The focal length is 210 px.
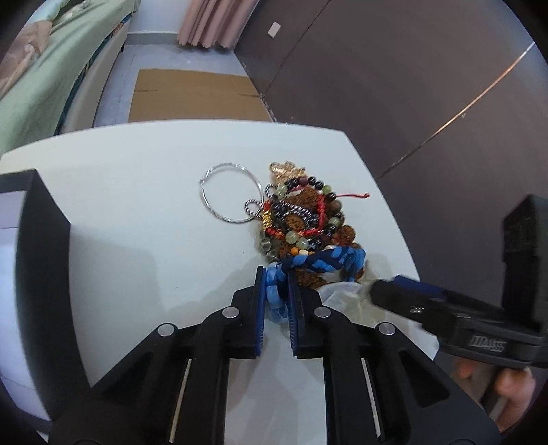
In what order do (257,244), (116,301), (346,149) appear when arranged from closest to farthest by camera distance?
(116,301), (257,244), (346,149)

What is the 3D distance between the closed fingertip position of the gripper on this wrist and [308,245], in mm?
29

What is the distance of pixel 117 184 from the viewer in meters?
0.118

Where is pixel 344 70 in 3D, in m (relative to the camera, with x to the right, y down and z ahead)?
(0.260, -0.555, 0.609)

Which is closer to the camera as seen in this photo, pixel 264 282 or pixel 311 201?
pixel 264 282

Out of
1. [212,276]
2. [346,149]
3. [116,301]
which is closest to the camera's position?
[116,301]

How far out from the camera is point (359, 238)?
0.208 m

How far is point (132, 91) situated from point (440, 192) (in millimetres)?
1258

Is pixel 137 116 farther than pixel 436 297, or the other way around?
pixel 137 116

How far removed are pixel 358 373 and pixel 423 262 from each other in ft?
2.100

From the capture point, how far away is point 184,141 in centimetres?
16.0

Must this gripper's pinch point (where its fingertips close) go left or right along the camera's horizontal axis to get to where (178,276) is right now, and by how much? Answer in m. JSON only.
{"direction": "left", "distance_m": 0.058}

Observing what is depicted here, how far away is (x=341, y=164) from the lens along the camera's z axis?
25.0cm

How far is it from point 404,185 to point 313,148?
45.8 cm

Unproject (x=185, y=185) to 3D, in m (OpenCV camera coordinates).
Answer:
(-0.065, -0.025, 0.145)

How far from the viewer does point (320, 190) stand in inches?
6.88

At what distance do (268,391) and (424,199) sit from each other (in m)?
0.608

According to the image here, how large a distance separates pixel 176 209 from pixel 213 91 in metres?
1.036

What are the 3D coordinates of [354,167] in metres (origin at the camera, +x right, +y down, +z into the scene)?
(0.107, -0.070, 0.261)

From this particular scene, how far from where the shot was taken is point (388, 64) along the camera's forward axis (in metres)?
0.468

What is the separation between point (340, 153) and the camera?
260 mm

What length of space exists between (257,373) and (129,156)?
7.13 inches

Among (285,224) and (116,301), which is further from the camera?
(285,224)

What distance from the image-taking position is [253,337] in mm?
70

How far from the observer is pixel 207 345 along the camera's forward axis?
0.059 m

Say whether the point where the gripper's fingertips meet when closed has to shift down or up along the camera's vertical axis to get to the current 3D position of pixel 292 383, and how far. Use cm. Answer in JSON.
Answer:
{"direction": "down", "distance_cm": 8.1}

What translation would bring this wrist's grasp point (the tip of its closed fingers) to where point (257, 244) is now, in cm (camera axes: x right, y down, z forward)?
(-1.2, -1.6, 2.2)
